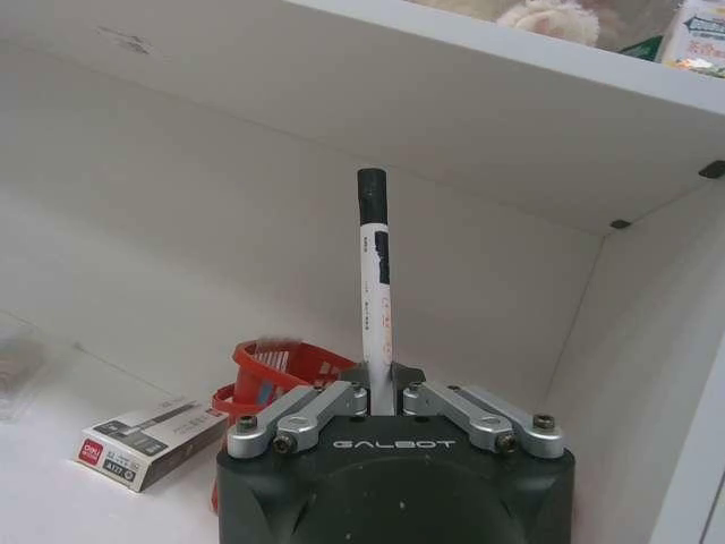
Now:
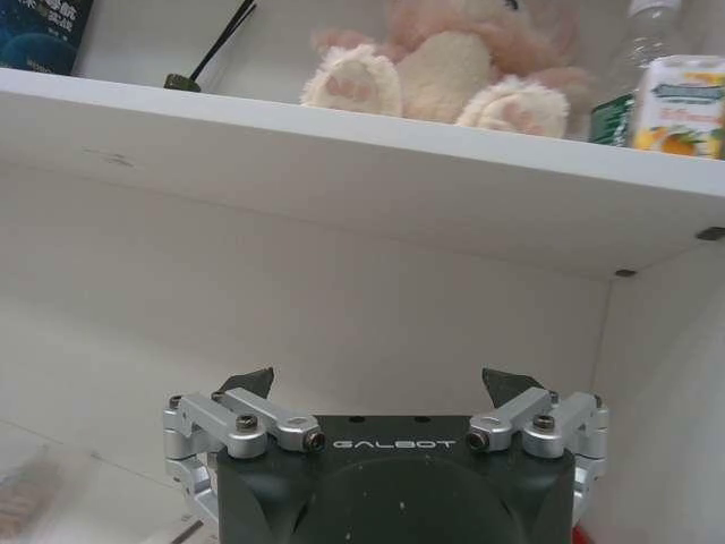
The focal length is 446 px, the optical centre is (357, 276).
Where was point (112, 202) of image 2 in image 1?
[120, 98]
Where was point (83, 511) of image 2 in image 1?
[65, 387]
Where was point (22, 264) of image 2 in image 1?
[19, 150]
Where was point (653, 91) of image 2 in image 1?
[685, 23]
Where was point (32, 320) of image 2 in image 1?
[25, 207]
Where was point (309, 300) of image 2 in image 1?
[309, 220]
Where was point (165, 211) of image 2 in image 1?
[174, 114]
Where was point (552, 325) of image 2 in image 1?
[541, 271]
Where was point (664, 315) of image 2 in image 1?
[653, 256]
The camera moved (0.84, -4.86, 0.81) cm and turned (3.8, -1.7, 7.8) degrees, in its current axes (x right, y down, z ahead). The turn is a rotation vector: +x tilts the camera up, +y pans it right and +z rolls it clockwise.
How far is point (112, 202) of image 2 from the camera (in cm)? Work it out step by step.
In image 1: (120, 98)
Lens distortion: small
Corrected for the turn = (120, 98) rotated by (-3.8, 1.7, -7.8) degrees = (122, 165)
Shift in y = 165 - 202 = -37 px
Pixels from centre = 165 - 276 = -111 px
Depth = (focal length · move down - pixels from centre · move ahead) / shift = (446 · (-4.86) - (-111) · 0.81) / (-37) = (-2167.56 - (-89.91)) / (-37) = -2077.65 / (-37) = 56.2 cm
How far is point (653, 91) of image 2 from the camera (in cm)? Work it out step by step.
In image 1: (685, 23)
Lens distortion: small
Corrected for the turn = (685, 23) rotated by (-3.8, 1.7, -7.8) degrees = (658, 14)
Shift in y = 14 - 91 = -77 px
Pixels from centre = 14 - 276 = -262 px
Depth = (focal length · move down - pixels from centre · move ahead) / shift = (446 · (-4.86) - (-262) · 0.81) / (-77) = (-2167.56 - (-212.22)) / (-77) = -1955.34 / (-77) = 25.4 cm
